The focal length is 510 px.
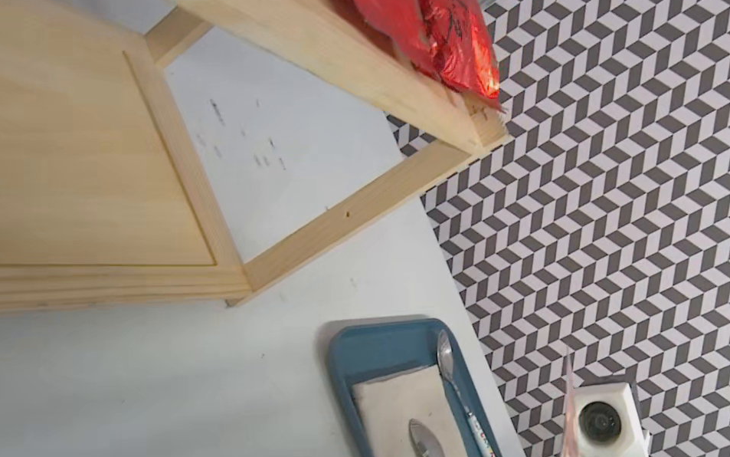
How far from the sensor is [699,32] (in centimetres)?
60.0

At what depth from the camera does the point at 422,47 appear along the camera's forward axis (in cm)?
24.8

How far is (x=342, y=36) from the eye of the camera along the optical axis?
220 mm

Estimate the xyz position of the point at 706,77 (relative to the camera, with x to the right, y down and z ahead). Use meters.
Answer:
(0.427, -0.187, 0.592)

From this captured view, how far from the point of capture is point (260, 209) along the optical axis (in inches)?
19.02

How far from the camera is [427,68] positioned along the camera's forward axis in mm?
256

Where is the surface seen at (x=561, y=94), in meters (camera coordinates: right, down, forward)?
(0.270, -0.174, 0.696)

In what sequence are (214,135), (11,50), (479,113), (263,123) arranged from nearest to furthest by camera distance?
(479,113) < (11,50) < (214,135) < (263,123)

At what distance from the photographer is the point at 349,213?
35.8 centimetres

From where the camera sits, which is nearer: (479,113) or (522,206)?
(479,113)

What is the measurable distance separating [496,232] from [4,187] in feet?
1.79

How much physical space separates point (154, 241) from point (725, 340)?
2.040 feet

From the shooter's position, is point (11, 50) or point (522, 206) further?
point (522, 206)

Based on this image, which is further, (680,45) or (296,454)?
(680,45)

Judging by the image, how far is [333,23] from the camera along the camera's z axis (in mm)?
218

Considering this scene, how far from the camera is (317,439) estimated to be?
41.3 centimetres

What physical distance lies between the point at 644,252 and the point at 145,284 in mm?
561

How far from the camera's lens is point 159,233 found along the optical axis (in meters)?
0.38

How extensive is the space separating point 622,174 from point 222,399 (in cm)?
54.2

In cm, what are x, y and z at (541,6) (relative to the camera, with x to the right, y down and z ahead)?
(24.5, -28.3, 71.6)

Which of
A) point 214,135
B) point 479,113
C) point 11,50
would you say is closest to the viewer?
point 479,113

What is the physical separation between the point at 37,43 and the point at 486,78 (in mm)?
265

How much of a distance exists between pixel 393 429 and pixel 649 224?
0.42m
